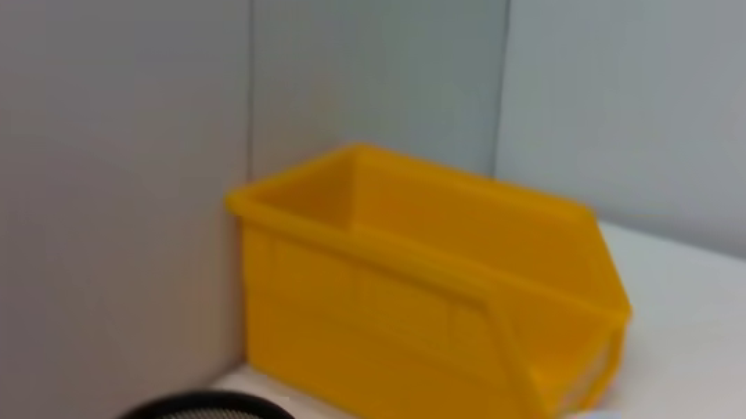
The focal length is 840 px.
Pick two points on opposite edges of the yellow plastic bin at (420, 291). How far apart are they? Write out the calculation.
Real span: about 23.1 cm
Opposite edges: (245, 282), (619, 282)
Span in pixels = 619 - 245 = 374 px
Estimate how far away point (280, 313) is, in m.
0.515
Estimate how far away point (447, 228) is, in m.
0.580
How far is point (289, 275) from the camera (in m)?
0.502
